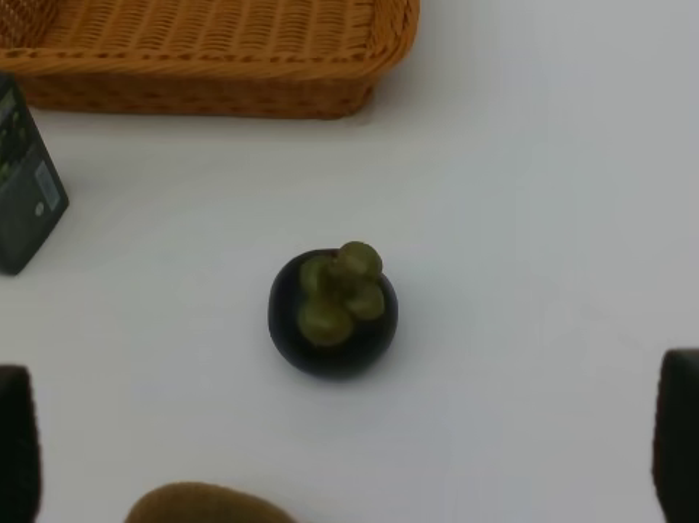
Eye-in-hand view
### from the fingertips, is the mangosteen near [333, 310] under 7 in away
nope

